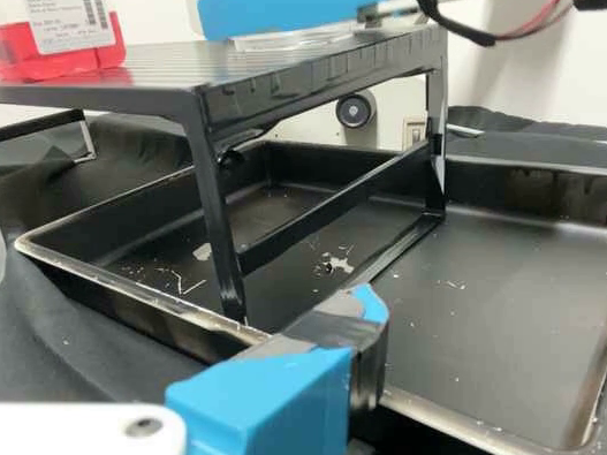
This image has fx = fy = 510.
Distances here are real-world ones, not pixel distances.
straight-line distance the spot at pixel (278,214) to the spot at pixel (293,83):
23.3cm.
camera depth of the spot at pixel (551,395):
24.2cm.
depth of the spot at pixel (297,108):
25.7cm.
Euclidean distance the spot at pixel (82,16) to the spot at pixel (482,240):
30.7cm.
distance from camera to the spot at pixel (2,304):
35.5cm.
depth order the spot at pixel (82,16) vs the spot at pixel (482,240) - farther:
The spot at pixel (482,240).
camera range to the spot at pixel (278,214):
47.5cm.
